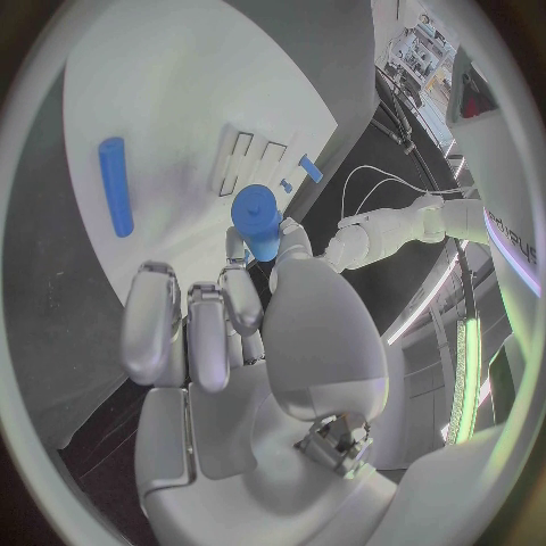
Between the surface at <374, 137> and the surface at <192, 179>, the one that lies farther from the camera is the surface at <374, 137>.
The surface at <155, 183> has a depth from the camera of 8.6 centimeters.
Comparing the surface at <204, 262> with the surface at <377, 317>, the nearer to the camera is the surface at <204, 262>.
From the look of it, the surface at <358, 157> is 55.6 centimeters from the camera.
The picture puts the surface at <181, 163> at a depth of 9.3 centimeters.
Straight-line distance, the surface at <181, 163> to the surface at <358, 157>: 76.0 centimeters.
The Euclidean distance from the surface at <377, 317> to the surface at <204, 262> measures 132.2 centimeters.
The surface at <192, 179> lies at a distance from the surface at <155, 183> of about 3.4 centimeters.
